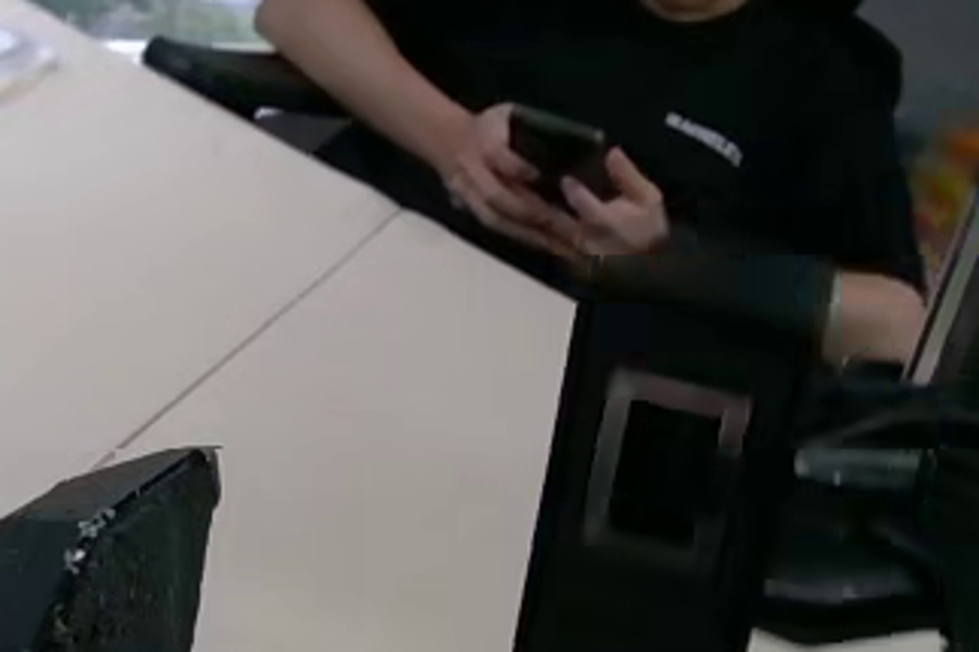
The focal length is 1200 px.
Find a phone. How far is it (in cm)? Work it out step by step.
Pixel: (565, 150)
Edge pixels: (518, 157), (608, 146)
Apparent size = √((608 - 518)² + (157 - 146)²) = 91 px
Real size ≈ 6.5 cm
Distance from the camera = focal length × real size / apparent size = 1200 × 6.5 / 91 = 85.7 cm
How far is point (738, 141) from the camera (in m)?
1.065
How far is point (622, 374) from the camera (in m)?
0.114
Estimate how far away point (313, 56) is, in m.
1.025
